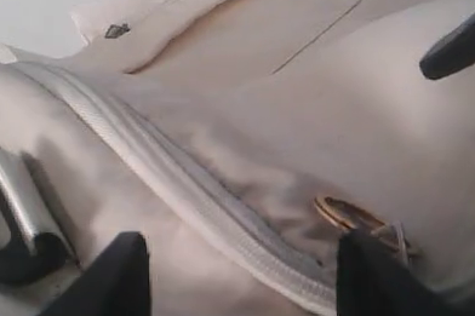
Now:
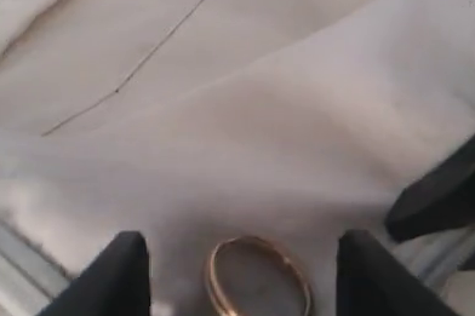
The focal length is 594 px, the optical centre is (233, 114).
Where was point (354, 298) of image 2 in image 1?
on the gripper
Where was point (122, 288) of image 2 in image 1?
on the gripper
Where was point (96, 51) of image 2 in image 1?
[246, 50]
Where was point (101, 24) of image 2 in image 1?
[251, 29]
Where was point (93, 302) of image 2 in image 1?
on the gripper
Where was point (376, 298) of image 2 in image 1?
on the gripper
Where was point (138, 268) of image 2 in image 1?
on the gripper
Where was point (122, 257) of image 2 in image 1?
on the gripper
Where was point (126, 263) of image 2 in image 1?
on the gripper
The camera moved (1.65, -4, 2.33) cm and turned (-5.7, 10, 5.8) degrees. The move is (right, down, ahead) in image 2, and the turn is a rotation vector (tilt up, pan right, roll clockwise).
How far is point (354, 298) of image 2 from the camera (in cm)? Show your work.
In image 1: it moves with the camera, so can't triangulate
Depth ≈ 10.1 cm
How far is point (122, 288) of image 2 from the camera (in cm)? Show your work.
In image 1: it moves with the camera, so can't triangulate
Depth ≈ 9.4 cm
